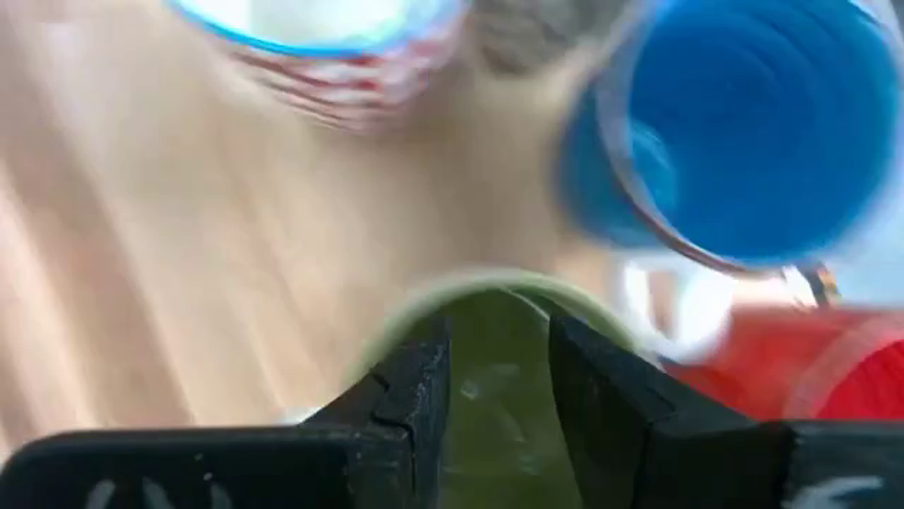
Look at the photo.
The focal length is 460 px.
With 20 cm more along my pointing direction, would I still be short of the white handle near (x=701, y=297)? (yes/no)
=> no
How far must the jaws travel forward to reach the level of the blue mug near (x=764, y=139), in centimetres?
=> ~6.9 cm
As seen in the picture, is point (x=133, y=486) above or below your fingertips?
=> below
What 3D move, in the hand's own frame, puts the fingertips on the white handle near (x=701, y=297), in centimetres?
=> right: 10.8 cm / down: 4.3 cm / forward: 10.9 cm
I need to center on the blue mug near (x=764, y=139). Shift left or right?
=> right
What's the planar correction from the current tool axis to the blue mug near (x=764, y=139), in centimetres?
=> right: 9.6 cm / up: 3.8 cm
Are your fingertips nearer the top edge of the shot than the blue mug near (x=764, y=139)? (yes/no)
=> no
